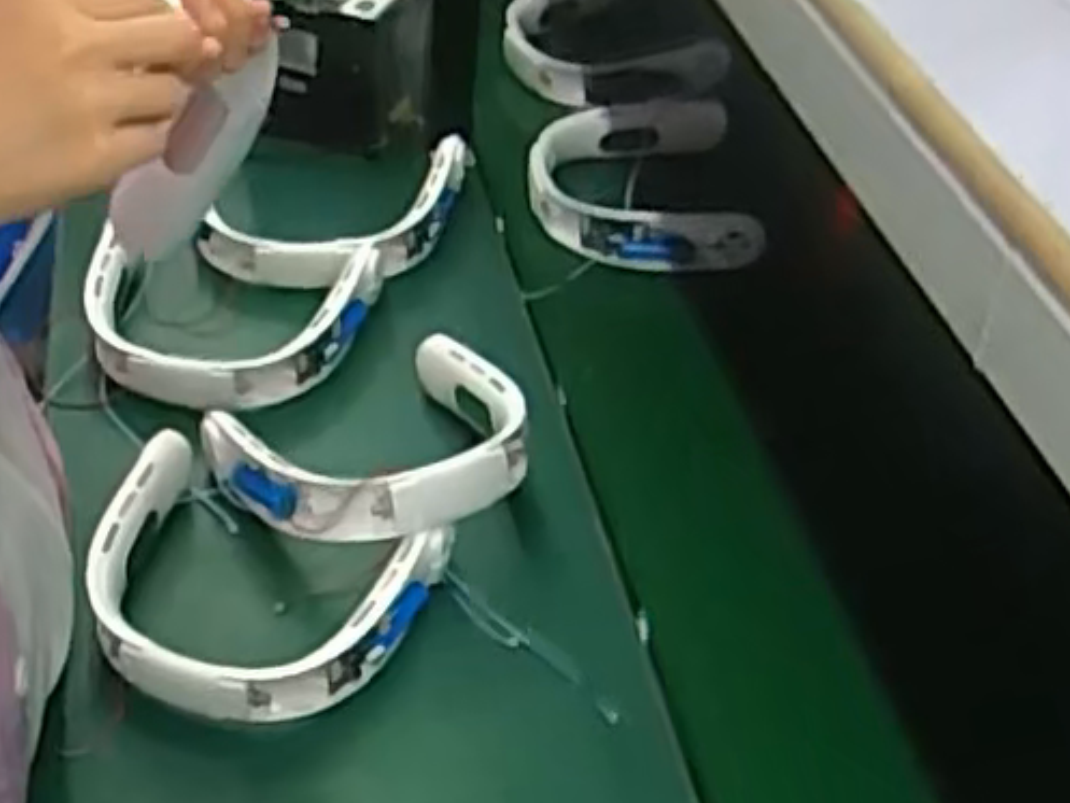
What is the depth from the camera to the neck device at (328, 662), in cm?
93.6
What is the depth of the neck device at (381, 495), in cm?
100.5
